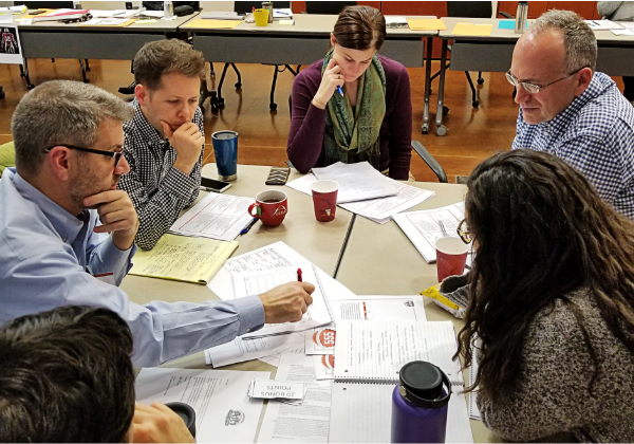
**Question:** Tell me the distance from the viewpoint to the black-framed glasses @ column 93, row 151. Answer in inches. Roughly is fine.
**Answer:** The camera is 66 inches from the black-framed glasses @ column 93, row 151.

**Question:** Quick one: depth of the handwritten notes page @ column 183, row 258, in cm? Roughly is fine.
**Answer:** It's 190 centimeters away.

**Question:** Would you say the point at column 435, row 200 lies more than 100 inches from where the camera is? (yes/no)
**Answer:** no

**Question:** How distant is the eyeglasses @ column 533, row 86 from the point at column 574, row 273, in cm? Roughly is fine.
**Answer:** Around 75 centimeters, point to point.

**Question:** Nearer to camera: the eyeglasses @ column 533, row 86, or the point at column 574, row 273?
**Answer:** The point at column 574, row 273, I think.

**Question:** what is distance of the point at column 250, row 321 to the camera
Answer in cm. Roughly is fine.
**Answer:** Looks like 168 centimeters.

